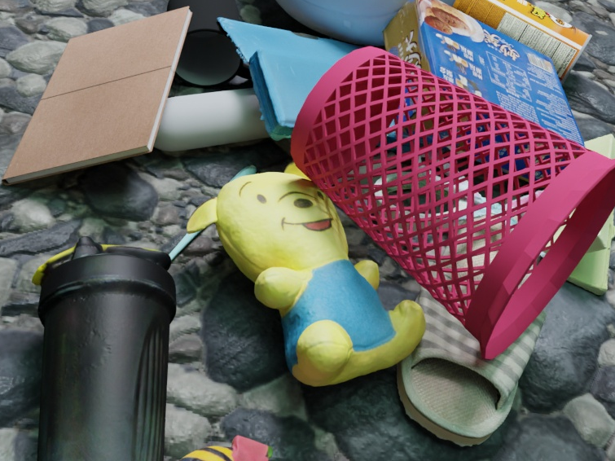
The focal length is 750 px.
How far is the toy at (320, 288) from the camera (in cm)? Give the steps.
Opposite edges: (231, 180), (388, 368)
Physical size ≈ 20.2 cm
Size in pixels = √((388 − 231)² + (368 − 180)²) = 245 px
Depth = focal length × physical size ÷ size in pixels = 750 × 20.2 ÷ 245 = 61.8 cm
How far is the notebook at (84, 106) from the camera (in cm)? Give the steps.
Opposite edges: (3, 183), (190, 10)
Physical size ≈ 23.9 cm
Size in pixels = √((190 − 3)² + (183 − 10)²) = 255 px
Depth = focal length × physical size ÷ size in pixels = 750 × 23.9 ÷ 255 = 70.3 cm
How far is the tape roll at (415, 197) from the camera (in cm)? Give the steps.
Opposite edges: (372, 194), (470, 198)
Physical size ≈ 9.7 cm
Size in pixels = √((470 − 372)² + (198 − 194)²) = 98 px
Depth = focal length × physical size ÷ size in pixels = 750 × 9.7 ÷ 98 = 74.2 cm
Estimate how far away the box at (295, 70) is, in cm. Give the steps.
Opposite edges: (235, 46), (356, 47)
Physical size ≈ 12.6 cm
Size in pixels = √((356 − 235)² + (47 − 46)²) = 121 px
Depth = focal length × physical size ÷ size in pixels = 750 × 12.6 ÷ 121 = 78.1 cm
